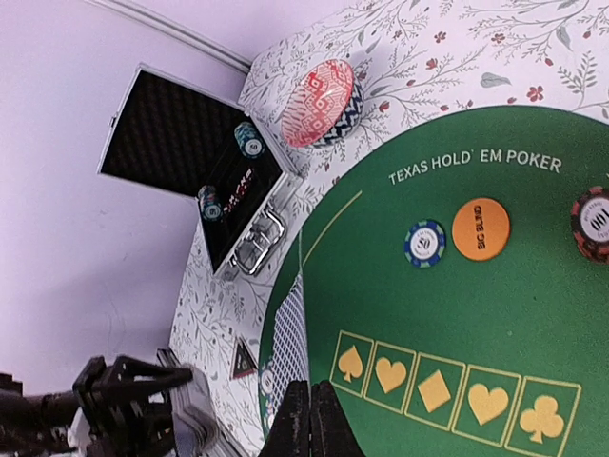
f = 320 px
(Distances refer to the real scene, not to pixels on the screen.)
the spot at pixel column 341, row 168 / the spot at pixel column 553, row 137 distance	234 mm
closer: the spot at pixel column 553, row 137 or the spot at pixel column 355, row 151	the spot at pixel column 553, row 137
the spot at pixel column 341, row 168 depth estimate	374 mm
